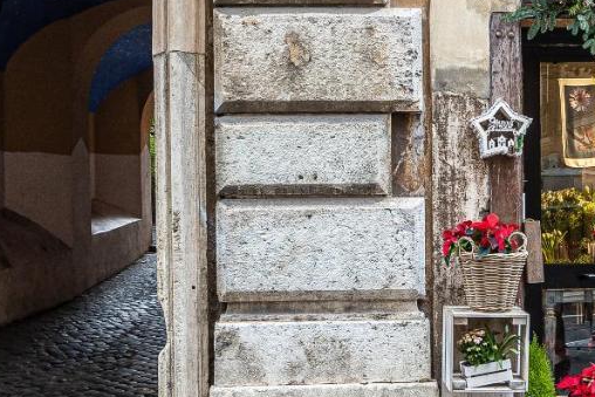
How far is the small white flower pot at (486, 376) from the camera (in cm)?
432.4
